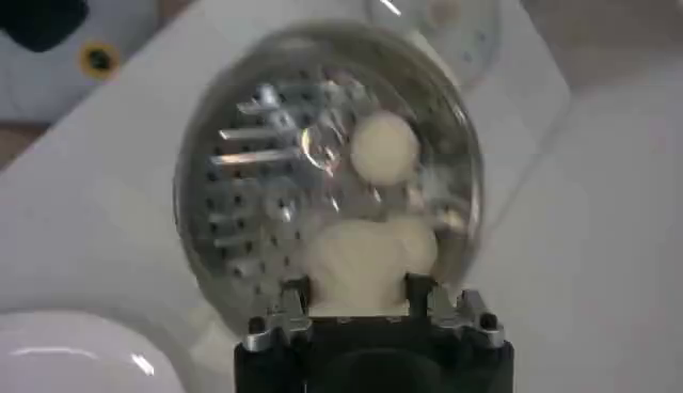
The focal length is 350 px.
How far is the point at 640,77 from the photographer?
0.66 meters

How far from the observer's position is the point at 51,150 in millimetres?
386

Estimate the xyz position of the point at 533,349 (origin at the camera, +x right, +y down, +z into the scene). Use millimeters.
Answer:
(258, 202, 470)

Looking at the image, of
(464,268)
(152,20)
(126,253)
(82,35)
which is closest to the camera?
(464,268)

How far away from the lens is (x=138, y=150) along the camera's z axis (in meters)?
0.42

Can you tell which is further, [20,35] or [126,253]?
[20,35]

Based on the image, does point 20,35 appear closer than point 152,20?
Yes

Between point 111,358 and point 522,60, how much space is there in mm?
835

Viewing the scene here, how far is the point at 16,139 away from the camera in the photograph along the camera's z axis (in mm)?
927

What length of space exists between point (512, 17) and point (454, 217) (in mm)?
522

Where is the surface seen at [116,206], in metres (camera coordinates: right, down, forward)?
(-0.272, 0.006, 0.413)

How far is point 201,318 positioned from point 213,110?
287mm

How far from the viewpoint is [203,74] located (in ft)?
1.48

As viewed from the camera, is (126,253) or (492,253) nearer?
(126,253)

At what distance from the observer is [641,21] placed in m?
0.64

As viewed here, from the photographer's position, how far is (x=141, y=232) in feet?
1.39

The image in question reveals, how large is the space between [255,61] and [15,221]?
324 millimetres

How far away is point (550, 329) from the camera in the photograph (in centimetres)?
47.2

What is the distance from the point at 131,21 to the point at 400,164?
0.86 m

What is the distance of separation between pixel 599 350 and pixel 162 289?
0.54 meters

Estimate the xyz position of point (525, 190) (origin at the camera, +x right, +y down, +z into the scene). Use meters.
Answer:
(0.355, -0.021, 0.676)

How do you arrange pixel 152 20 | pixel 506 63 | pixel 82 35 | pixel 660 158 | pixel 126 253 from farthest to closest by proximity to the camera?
pixel 152 20 → pixel 82 35 → pixel 506 63 → pixel 660 158 → pixel 126 253

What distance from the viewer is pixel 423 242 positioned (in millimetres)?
360
